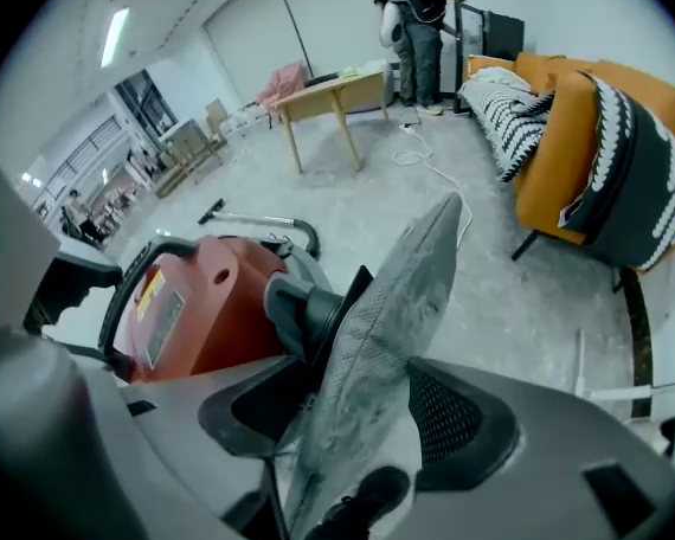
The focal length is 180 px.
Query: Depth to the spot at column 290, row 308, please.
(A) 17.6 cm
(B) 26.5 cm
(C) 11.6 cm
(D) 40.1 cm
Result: C
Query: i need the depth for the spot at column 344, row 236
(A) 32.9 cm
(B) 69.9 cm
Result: B
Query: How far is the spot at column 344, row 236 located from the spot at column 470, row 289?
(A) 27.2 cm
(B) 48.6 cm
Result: B
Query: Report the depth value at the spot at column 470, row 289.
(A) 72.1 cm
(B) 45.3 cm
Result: B
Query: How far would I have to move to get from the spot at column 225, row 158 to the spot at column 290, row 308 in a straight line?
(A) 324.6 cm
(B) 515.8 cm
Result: A
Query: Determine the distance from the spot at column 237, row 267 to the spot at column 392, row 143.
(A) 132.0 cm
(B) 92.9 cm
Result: A
